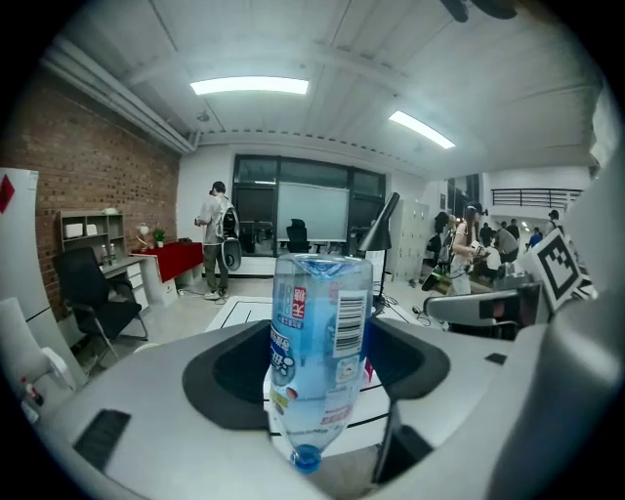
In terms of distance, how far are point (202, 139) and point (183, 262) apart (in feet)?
7.603

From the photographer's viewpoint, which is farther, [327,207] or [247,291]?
[327,207]

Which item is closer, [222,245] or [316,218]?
[222,245]

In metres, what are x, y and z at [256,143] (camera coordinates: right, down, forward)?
(-1.077, -1.982, 2.286)

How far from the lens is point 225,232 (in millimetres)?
1902

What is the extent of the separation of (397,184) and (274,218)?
9.719 feet

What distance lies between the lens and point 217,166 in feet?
7.568

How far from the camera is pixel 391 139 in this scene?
2.204 metres

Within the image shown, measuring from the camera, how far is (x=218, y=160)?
228.6 centimetres

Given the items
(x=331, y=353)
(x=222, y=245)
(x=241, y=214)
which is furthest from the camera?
(x=241, y=214)

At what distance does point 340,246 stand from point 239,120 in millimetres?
3217

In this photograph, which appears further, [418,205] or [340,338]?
[418,205]

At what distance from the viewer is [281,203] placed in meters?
2.986

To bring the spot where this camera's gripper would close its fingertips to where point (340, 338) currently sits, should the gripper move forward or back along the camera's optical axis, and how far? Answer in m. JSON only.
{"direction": "back", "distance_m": 0.046}

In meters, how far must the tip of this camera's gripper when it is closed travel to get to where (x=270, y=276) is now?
3.009

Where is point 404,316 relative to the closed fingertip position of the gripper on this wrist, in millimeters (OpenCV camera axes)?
(381, 236, 443)

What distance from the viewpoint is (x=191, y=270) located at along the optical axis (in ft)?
7.024

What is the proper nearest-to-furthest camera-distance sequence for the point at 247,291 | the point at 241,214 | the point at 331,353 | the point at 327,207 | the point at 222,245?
1. the point at 331,353
2. the point at 222,245
3. the point at 247,291
4. the point at 241,214
5. the point at 327,207

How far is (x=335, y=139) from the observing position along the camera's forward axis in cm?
250.1

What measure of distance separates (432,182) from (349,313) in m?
5.014

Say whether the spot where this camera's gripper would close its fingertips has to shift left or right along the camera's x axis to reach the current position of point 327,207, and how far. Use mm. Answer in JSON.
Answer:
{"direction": "right", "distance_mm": 279}

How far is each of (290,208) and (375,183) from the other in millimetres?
2197

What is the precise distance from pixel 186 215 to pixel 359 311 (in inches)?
134.63

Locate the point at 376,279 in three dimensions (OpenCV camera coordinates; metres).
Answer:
(1.304, 0.628, 2.971)

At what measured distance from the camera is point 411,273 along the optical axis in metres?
3.104

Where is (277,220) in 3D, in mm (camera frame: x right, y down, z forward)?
(-771, -627, 3017)

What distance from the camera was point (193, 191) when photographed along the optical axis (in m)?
2.264
